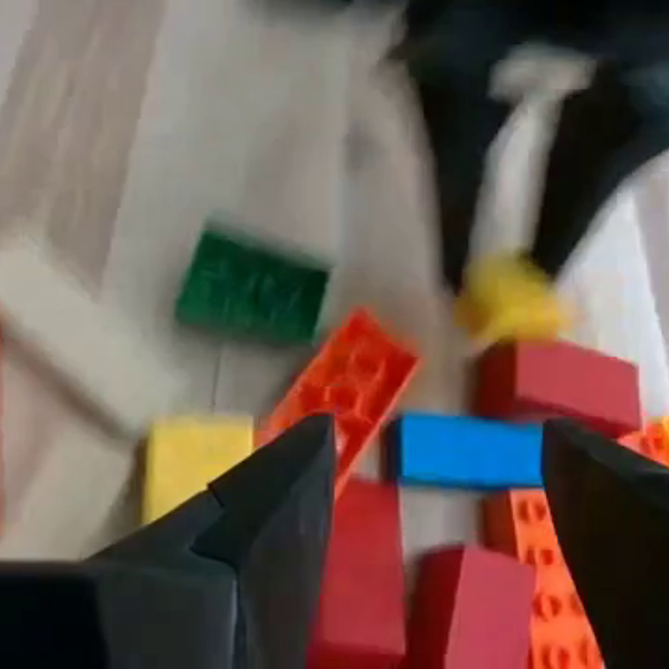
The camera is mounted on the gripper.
Q1. I'm teleoperating. How do I nudge the gripper in its own frame to get to the yellow block at (x=199, y=445)?
A1. For the tool tip to get to the yellow block at (x=199, y=445), move it 6.5 centimetres to the left, 3.4 centimetres down and 5.7 centimetres forward.

Q2. Determine how far the end effector tips are from the blue block at (x=456, y=452).
A2. The distance separating the blue block at (x=456, y=452) from the fingertips is 11.6 centimetres.

Q3. For alignment with the red block at (x=472, y=604), how should the TCP move sideways and vertically in the tool frame?
A3. Getting the TCP in line with the red block at (x=472, y=604) takes 1.5 centimetres to the right and 8.6 centimetres down.

